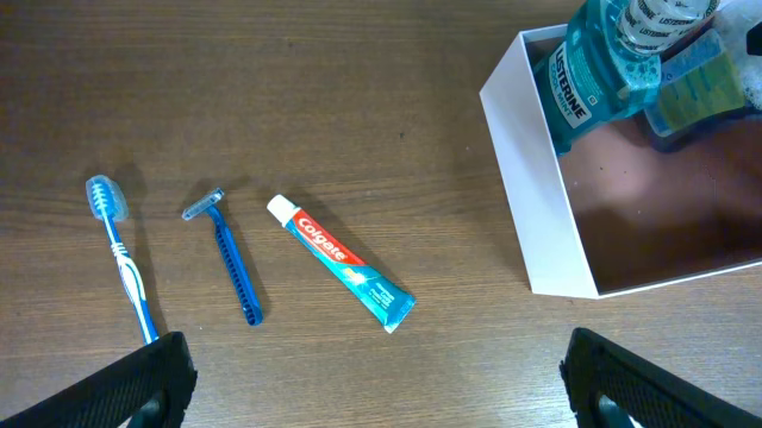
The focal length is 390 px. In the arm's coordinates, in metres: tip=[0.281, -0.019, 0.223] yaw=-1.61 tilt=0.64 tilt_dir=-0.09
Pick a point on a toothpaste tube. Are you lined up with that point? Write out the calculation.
Toothpaste tube: at (385, 299)
Where the gripper would land if lowered straight down: (368, 307)
Error right in the image ≈ 0.013 m
Error up in the image ≈ 0.007 m
Image right, in the arm's axes = (cos(yaw), sin(yaw)) = (cos(-1.61), sin(-1.61)) = (-0.039, -0.999)
Image up, in the arm's axes = (-sin(yaw), cos(yaw)) = (0.999, -0.039)
Move = error right * image right + error up * image up = 0.013 * (-0.039, -0.999) + 0.007 * (0.999, -0.039) = (0.006, -0.013) m
Target = tip + move = (0.281, -0.019) + (0.006, -0.013) = (0.287, -0.032) m
Distance to move = sqrt(0.006^2 + (-0.013)^2) = 0.014 m
Lined up (within 0.02 m)? 0.014 < 0.02, so yes
